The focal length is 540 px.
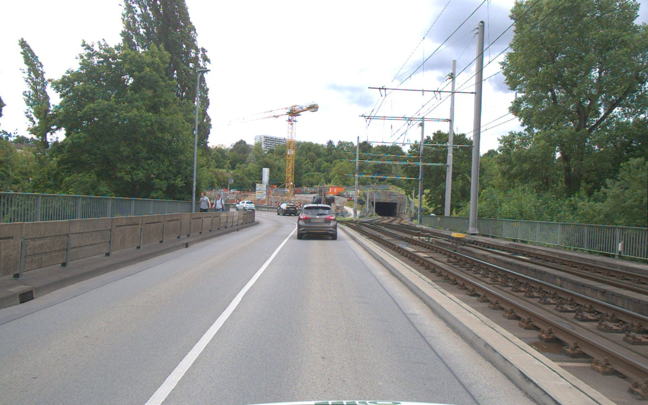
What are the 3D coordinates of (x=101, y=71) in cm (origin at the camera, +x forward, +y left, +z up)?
(3171, 1327, 708)

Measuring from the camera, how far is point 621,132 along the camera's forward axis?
170 ft

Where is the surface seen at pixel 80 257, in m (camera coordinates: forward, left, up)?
(10.53, 4.80, -1.06)

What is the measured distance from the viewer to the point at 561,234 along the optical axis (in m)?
21.4

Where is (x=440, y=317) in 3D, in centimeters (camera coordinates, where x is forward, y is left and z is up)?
(749, -153, -155)

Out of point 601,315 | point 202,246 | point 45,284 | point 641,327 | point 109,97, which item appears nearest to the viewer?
point 641,327

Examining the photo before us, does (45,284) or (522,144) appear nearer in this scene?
(45,284)

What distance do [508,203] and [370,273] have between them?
37.0m

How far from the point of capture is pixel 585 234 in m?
19.6

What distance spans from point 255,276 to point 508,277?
17.9 feet

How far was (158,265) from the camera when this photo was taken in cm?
1278

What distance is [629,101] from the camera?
54.7 meters

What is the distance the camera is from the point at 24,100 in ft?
200

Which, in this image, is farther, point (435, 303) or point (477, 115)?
point (477, 115)

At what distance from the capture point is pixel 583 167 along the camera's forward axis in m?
54.9

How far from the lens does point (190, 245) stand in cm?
1834

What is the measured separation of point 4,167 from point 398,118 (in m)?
29.2

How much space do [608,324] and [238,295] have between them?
5.42m

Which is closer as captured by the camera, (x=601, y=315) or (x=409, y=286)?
(x=601, y=315)

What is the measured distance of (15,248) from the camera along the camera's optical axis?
27.1ft

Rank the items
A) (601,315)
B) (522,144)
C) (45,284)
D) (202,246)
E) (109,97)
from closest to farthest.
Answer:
(601,315), (45,284), (202,246), (109,97), (522,144)

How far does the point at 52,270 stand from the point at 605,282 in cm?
1086

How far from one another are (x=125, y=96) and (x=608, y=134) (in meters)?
44.4
